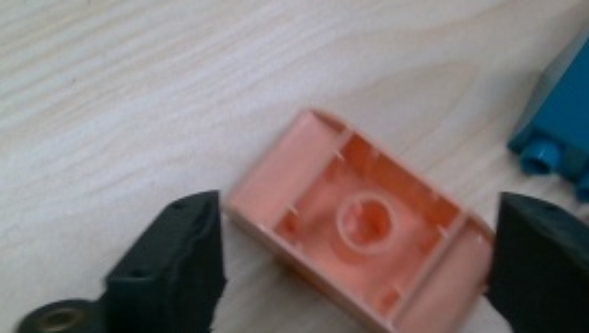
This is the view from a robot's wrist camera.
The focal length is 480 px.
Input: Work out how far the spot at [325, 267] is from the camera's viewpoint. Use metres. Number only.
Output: 0.115
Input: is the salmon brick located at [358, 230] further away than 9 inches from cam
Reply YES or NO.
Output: NO
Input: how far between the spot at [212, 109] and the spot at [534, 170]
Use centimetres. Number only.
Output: 8.9
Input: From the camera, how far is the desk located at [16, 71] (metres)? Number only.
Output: 0.143
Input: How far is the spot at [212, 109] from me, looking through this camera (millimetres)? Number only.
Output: 138
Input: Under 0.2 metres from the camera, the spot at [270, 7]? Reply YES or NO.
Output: YES
